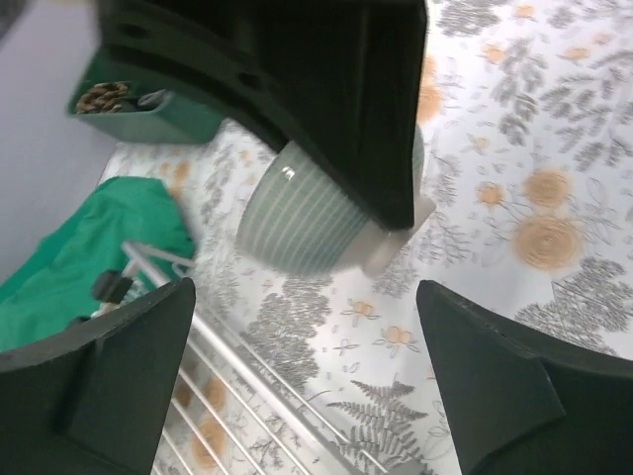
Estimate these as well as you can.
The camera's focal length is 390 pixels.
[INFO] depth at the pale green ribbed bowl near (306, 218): 15 cm
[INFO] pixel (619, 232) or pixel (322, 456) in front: Pixel (322, 456)
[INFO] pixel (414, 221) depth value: 15 cm
